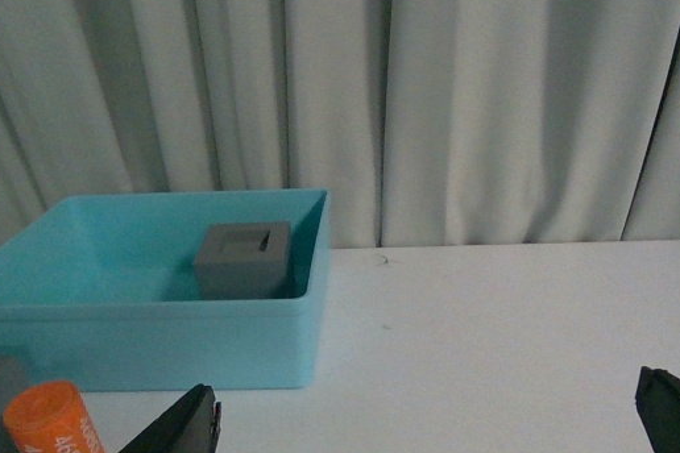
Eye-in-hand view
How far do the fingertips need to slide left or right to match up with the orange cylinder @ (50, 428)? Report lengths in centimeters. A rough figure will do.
Approximately 21cm to the left.
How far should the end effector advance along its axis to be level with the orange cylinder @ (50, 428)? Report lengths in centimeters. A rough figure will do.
17cm ahead.
